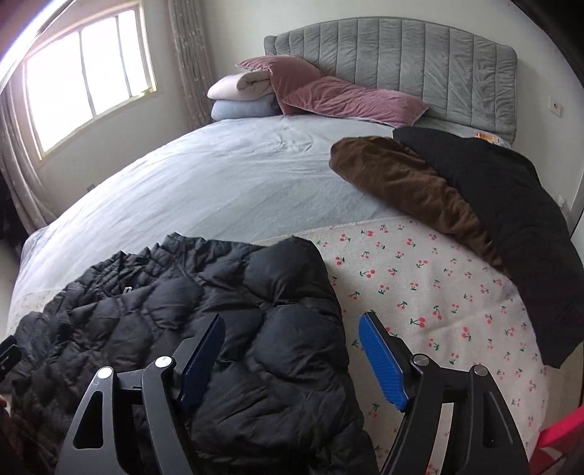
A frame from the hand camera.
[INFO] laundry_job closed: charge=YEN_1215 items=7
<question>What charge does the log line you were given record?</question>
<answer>The recorded charge is YEN_1215.</answer>
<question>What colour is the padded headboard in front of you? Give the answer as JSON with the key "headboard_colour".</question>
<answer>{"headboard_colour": "grey"}</answer>
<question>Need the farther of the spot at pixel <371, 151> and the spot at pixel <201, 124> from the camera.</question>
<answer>the spot at pixel <201, 124></answer>
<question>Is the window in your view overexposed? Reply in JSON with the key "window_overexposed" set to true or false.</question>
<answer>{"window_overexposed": true}</answer>
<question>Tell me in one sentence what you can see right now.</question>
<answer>A bedroom with dark and brown fabric items laid on a bed, pillows near a padded headboard, a bright window on the left, and two grippers with blue inner pads in the foreground.</answer>
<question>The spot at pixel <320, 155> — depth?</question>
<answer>approximately 544 millimeters</answer>
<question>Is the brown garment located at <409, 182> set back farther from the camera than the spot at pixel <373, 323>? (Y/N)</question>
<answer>Y</answer>
